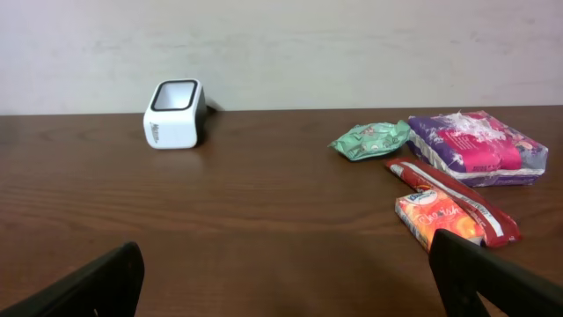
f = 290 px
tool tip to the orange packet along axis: 0.168m
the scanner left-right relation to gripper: left
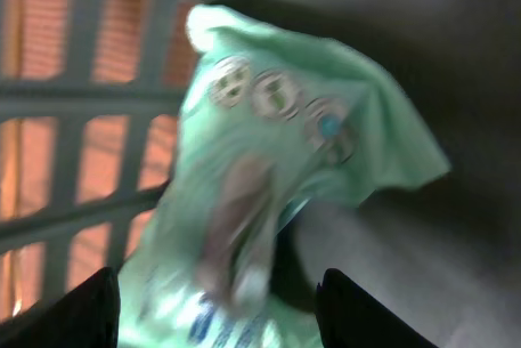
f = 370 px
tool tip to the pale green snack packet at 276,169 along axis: 0.018m
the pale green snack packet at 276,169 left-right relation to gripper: right
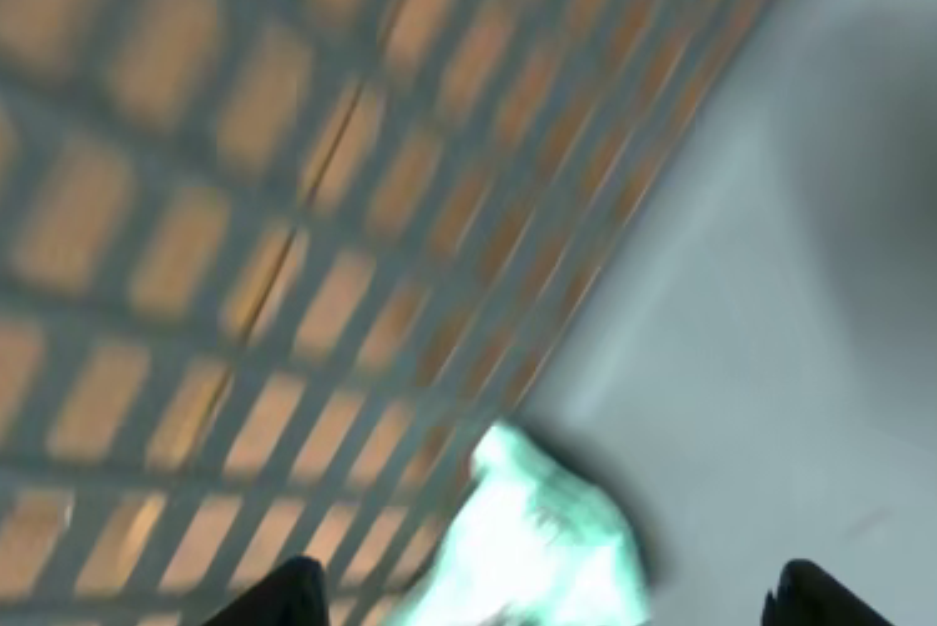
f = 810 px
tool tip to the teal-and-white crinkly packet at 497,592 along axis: 0.133m
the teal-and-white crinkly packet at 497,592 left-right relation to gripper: left
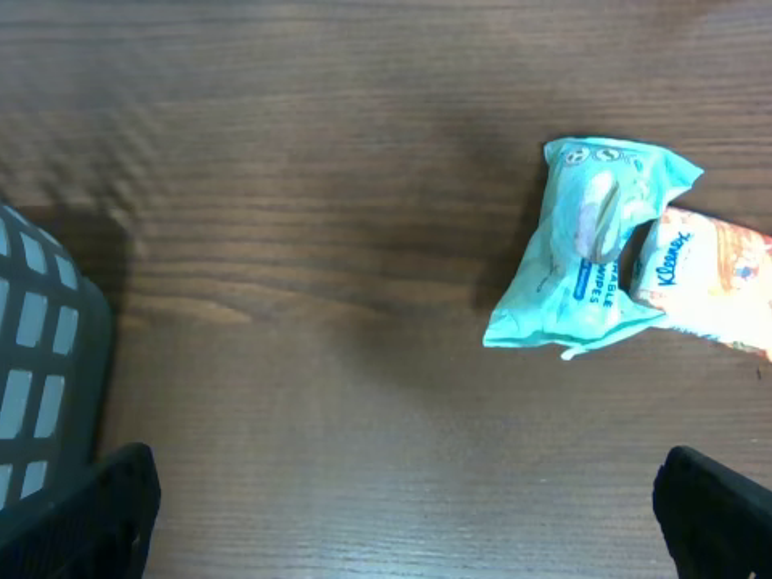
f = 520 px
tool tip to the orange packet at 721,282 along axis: 0.141m
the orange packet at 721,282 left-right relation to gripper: right
